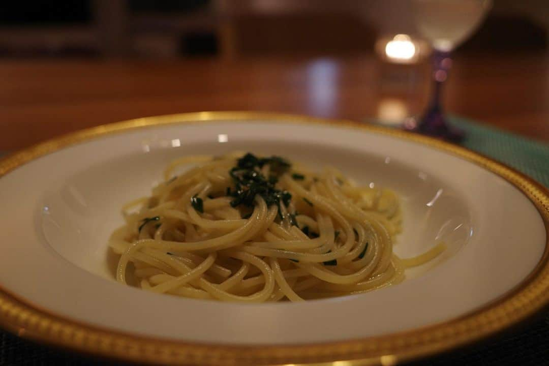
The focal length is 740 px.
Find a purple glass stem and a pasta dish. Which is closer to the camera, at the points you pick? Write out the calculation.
Purple glass stem: pixel (435, 108), depth ≈ 55.0 cm
Pasta dish: pixel (260, 232), depth ≈ 36.2 cm
Depths: 36.2 < 55.0
Closer to the camera: pasta dish
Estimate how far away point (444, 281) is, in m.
0.285
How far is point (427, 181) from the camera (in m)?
0.401
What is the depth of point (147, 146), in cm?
43.6
